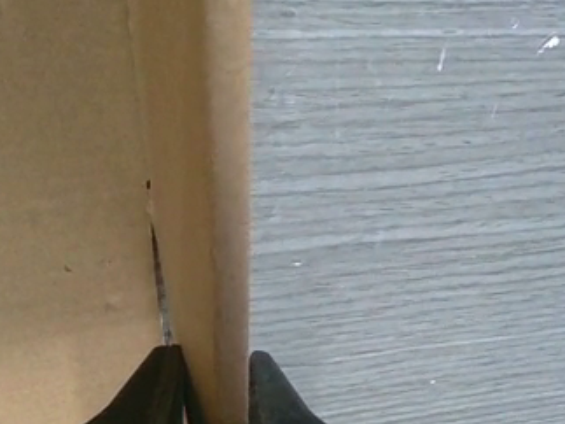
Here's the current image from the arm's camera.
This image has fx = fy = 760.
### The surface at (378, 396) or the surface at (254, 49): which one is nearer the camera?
surface at (254, 49)

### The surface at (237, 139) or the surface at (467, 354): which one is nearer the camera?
surface at (237, 139)

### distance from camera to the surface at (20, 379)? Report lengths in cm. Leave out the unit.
15.7

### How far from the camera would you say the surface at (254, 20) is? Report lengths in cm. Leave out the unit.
14.4

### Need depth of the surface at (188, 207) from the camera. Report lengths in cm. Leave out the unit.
15.0

